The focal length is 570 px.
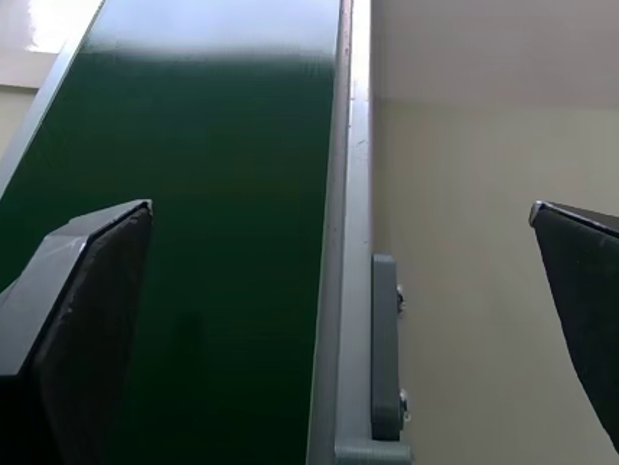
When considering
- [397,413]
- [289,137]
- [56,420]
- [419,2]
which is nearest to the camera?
[56,420]

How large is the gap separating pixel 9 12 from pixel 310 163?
252 millimetres

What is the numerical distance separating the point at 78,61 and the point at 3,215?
57 mm

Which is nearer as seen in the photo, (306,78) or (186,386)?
(186,386)

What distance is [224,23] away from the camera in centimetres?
17.1

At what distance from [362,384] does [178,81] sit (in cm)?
9.8

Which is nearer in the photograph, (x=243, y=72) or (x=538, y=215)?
(x=538, y=215)

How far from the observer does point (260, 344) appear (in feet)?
0.366

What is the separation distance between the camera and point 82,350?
2.74 inches

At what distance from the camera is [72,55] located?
168 millimetres

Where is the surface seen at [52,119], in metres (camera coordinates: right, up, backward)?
(-0.070, 0.031, -0.153)

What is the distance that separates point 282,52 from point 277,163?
0.042 meters

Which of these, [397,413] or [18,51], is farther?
[18,51]

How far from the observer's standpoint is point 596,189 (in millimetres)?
183

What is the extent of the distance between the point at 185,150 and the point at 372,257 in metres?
0.055

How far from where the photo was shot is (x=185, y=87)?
15.5 cm

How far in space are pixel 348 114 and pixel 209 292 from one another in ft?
0.189

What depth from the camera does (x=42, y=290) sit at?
6.7 cm

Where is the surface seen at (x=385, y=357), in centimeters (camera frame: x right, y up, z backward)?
(1.4, -2.3, -10.8)

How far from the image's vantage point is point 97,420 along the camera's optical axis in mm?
73

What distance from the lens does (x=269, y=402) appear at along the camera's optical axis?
10.6 centimetres

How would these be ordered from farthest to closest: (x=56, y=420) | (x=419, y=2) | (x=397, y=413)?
(x=419, y=2), (x=397, y=413), (x=56, y=420)

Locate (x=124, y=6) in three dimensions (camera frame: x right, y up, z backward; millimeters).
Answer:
(-61, 74, -181)
